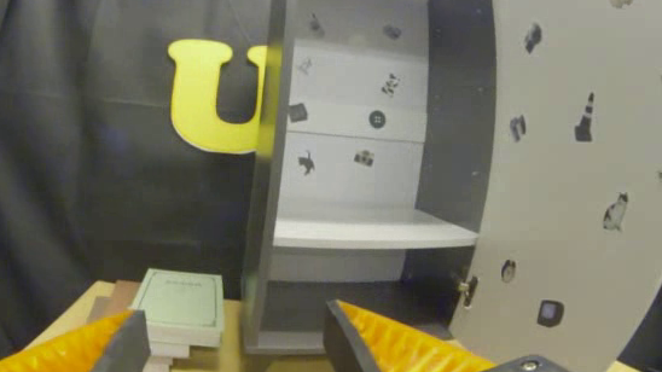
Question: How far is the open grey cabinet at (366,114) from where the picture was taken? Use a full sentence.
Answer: Measured from the camera, the open grey cabinet at (366,114) is 36.5 in away.

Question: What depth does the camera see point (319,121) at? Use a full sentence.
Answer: The distance between the lens and point (319,121) is 35.4 in.

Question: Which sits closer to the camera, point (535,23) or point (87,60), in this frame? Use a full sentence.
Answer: Looking at point (535,23) and point (87,60), the camera sits closer to point (535,23).

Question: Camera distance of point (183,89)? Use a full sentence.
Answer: The photo places point (183,89) at a depth of 38.0 in.

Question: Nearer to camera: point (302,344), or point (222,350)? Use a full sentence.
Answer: Looking at point (302,344) and point (222,350), the camera sits closer to point (302,344).

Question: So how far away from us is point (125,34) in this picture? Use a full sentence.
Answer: Along the camera's viewing axis, point (125,34) is 36.3 in out.

